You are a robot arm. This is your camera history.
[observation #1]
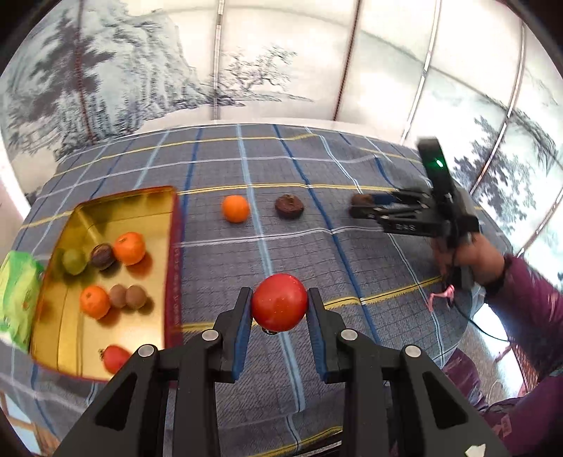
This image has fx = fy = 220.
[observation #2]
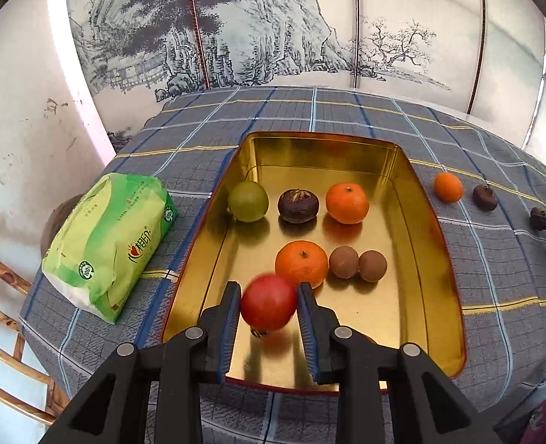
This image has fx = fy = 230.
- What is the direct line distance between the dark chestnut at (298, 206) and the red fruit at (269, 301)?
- 12.0 centimetres
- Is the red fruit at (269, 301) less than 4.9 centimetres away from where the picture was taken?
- No
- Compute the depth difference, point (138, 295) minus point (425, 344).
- 3.8 centimetres
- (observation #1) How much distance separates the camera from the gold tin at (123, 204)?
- 25.0 centimetres
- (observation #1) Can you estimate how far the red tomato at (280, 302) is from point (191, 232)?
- 21.2 centimetres
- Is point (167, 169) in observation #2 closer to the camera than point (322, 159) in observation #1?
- Yes
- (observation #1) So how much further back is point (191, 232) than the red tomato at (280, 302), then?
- 17.3 centimetres
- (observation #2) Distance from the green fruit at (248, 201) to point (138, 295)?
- 12.7 centimetres
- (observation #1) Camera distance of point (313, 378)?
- 17.1 centimetres
